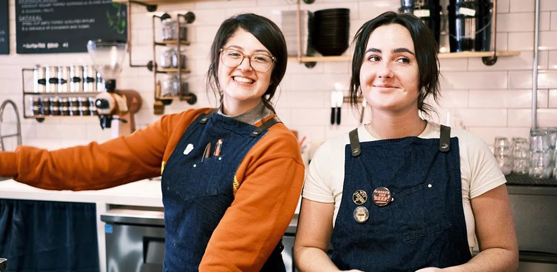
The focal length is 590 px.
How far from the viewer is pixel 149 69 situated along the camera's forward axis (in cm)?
386

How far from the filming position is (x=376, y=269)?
1.46 metres

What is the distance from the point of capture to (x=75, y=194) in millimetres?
3080

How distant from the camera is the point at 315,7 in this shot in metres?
3.57

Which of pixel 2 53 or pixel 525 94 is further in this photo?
pixel 2 53

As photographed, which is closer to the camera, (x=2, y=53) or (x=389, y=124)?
(x=389, y=124)

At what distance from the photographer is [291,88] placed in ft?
12.0

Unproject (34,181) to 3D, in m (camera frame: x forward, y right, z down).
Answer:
(1.75, -0.73, 0.14)

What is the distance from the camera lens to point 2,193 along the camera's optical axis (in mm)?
3209

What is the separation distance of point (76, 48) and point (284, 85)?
1522 mm

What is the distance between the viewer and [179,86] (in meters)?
3.72

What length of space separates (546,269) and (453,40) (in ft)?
4.18

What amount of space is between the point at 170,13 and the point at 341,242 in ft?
8.93

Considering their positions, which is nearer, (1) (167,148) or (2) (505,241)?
(2) (505,241)

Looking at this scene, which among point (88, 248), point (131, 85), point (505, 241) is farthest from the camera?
point (131, 85)

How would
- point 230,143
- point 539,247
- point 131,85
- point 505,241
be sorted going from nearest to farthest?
point 505,241 < point 230,143 < point 539,247 < point 131,85

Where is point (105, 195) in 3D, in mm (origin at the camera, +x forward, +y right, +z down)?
(3021, -890, 304)

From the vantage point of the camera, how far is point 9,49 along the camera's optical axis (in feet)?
13.9

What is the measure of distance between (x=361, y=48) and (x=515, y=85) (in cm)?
208

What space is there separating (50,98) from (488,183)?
3.34m

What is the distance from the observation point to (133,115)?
3.89m

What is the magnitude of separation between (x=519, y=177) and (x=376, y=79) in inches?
70.7

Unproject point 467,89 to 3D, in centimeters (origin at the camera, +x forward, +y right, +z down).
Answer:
(336, 108, -27)
